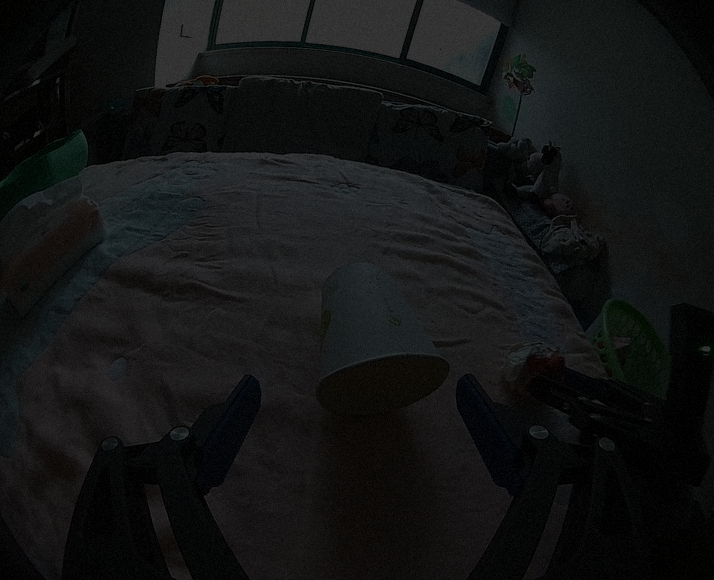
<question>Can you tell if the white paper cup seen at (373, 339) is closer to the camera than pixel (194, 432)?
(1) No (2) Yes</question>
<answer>(1) No</answer>
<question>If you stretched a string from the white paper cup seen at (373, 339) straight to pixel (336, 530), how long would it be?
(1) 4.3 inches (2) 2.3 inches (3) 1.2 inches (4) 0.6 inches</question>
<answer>(1) 4.3 inches</answer>
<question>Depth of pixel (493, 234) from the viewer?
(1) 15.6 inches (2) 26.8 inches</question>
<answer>(1) 15.6 inches</answer>
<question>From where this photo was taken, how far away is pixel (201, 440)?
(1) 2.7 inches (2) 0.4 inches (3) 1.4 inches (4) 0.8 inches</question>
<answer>(1) 2.7 inches</answer>
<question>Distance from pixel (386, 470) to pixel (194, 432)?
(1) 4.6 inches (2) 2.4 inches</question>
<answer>(1) 4.6 inches</answer>
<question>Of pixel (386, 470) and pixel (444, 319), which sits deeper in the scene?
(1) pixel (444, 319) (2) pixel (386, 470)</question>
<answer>(1) pixel (444, 319)</answer>
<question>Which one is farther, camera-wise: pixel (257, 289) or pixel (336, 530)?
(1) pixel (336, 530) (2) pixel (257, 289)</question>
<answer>(2) pixel (257, 289)</answer>
